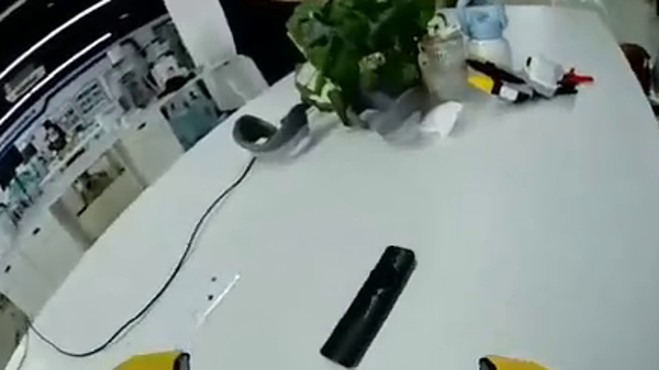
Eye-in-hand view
Report the point-to-point distance between the black remote located at 368,305 and the potted plant located at 362,37. Measure in millimeters. Use a full sentence.
=> The Euclidean distance from the black remote located at 368,305 to the potted plant located at 362,37 measures 445 millimetres.
In the real world, how wide is the black remote located at 368,305 in millimeters? Use a full sentence.
=> In reality, the black remote located at 368,305 is 41 millimetres wide.
Which one is deeper in the image, the potted plant located at 362,37 or the white table located at 549,203? Use a full sentence.
=> Out of the white table located at 549,203 and the potted plant located at 362,37, the one further from the camera is the potted plant.
